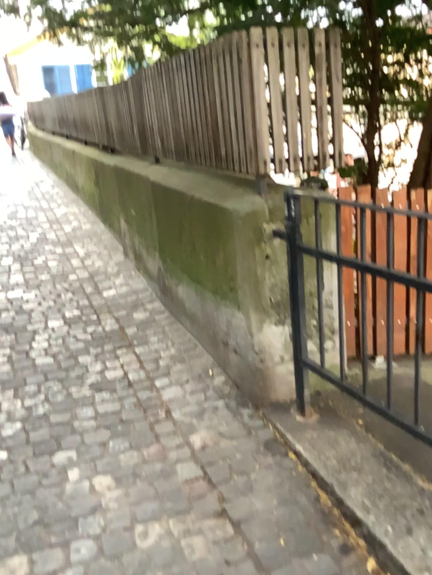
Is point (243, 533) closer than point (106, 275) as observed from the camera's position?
Yes

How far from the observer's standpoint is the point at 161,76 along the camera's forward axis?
3.44 m

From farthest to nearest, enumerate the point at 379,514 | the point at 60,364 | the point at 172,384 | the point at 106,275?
the point at 106,275, the point at 60,364, the point at 172,384, the point at 379,514

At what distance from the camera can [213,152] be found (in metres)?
2.88

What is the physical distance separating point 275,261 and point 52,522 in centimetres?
132

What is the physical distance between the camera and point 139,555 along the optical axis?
6.08 feet

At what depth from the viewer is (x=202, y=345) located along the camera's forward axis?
320 cm

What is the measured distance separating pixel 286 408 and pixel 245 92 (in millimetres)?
1377

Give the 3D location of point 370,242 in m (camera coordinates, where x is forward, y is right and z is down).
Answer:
(2.36, 0.64, -0.19)

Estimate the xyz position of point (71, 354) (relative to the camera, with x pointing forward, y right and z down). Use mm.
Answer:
(3249, -808, 372)

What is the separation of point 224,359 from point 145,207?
1.45m

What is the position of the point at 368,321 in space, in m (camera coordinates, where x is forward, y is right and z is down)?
(2.45, 0.65, 0.14)

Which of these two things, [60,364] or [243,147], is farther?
[60,364]

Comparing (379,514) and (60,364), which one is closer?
(379,514)

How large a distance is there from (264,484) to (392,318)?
965 mm

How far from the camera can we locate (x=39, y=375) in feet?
9.87

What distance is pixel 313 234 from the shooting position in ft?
7.84

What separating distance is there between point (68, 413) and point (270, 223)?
49.4 inches

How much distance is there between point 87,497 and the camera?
2.11m

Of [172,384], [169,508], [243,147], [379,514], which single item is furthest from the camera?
[172,384]

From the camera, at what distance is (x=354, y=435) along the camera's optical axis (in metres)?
2.32

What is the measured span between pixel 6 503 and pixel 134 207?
2.60 meters

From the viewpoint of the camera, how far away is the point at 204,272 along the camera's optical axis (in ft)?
9.51
